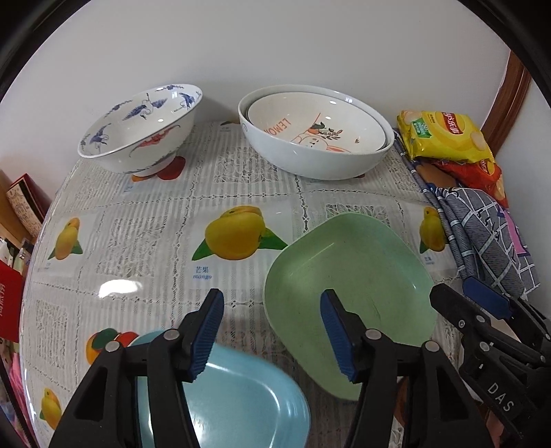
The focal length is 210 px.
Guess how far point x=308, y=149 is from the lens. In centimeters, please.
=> 17.5 cm
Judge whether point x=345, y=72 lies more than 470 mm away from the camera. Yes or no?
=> no
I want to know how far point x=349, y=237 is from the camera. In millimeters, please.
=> 195 mm
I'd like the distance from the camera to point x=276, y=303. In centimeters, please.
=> 15.7 cm
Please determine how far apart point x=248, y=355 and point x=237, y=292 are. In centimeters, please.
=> 6.3 cm
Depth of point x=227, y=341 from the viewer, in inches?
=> 6.1 in
